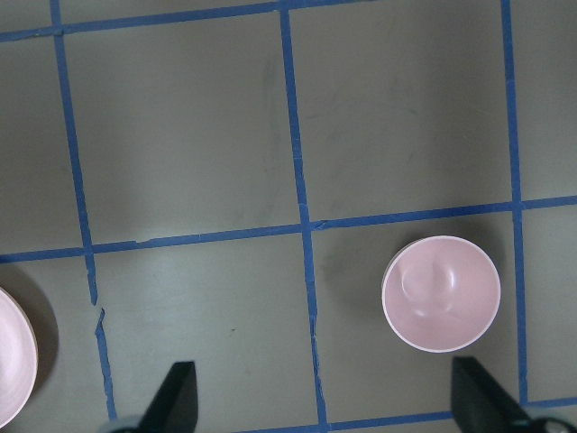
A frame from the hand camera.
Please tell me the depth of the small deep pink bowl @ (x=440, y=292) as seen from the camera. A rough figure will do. 47cm
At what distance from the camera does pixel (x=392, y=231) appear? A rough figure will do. 47cm
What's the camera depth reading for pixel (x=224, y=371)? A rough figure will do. 48cm
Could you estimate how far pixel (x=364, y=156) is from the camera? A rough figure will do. 46cm
